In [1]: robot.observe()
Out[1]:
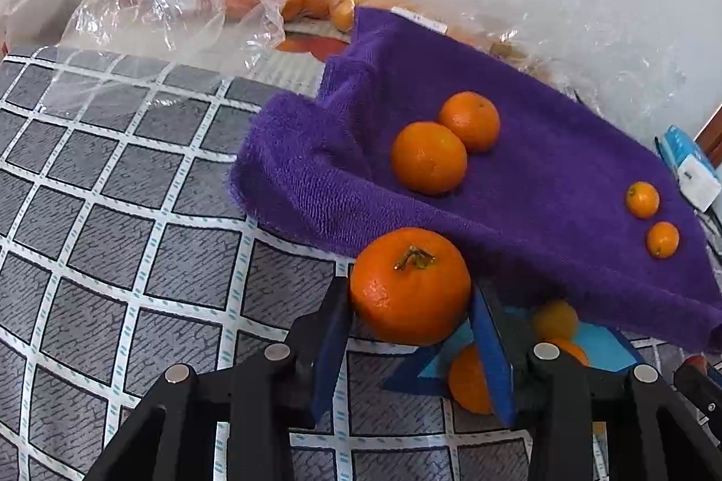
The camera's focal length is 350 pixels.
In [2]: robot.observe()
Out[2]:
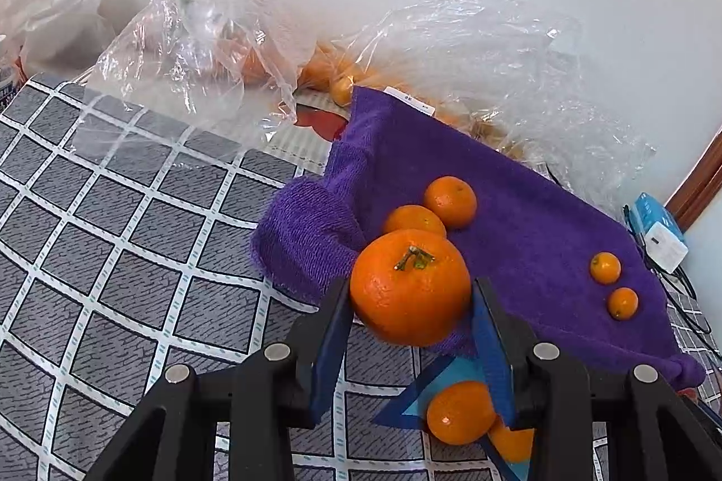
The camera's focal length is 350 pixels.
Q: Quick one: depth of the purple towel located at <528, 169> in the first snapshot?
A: around 0.242m
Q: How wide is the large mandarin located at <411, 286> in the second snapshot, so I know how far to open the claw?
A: around 0.039m
